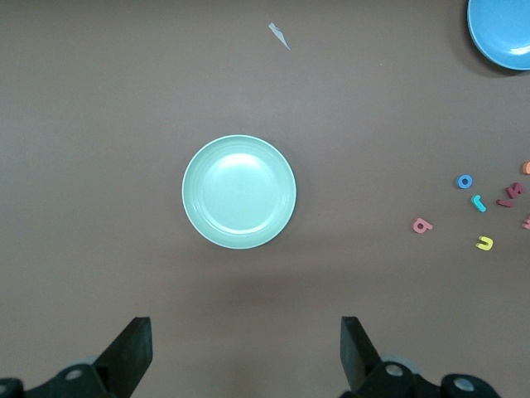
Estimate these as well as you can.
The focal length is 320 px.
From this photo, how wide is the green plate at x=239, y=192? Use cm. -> 19.8 centimeters.
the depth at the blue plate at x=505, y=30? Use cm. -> 54.4 centimeters.
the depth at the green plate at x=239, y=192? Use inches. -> 22.5 inches.
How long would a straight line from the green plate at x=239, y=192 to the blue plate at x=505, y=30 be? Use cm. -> 53.3 centimeters.
